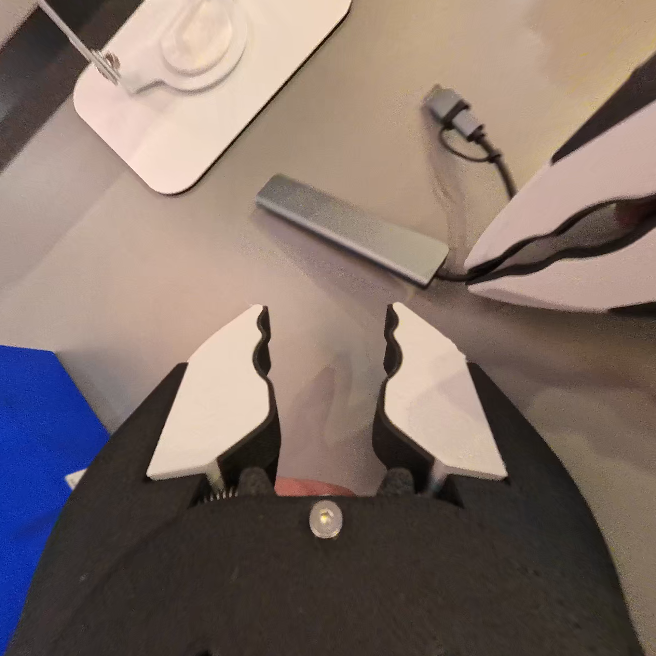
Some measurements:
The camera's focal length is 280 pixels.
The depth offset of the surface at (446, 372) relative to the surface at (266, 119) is -13.3 centimetres.
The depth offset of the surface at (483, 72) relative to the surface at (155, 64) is -4.1 centimetres.
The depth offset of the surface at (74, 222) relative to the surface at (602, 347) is 8.0 centimetres.
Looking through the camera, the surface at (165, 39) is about 23.0 centimetres away.
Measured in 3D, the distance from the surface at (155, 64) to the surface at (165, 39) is 2.1 centimetres.
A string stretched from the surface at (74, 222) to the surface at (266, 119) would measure 18.9 centimetres.
